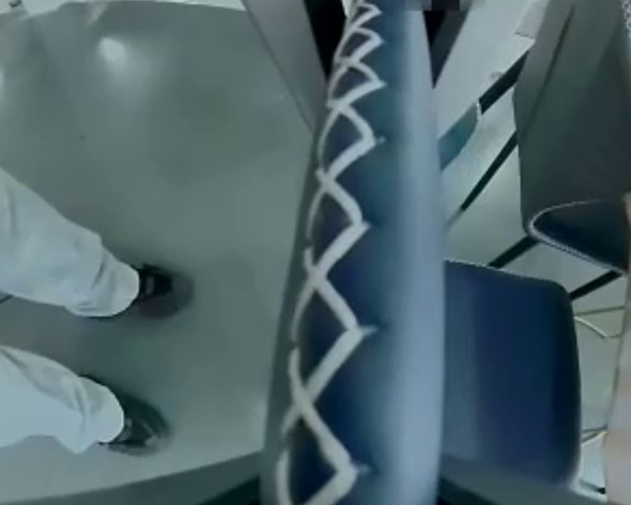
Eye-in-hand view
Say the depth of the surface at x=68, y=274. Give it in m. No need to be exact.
0.60 m
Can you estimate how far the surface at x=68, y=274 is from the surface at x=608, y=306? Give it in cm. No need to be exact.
175 cm
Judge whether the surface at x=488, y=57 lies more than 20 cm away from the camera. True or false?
false
